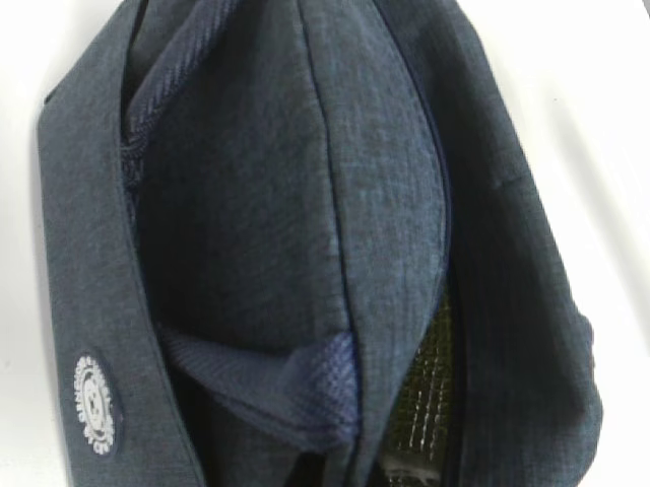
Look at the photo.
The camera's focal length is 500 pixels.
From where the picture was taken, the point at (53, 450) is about 25.5 centimetres away.
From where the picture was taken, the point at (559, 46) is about 57.5 centimetres away.
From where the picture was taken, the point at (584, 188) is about 51.3 centimetres away.
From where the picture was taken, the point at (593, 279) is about 47.9 centimetres away.
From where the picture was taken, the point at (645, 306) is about 48.6 centimetres away.
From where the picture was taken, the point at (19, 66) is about 30.6 centimetres away.
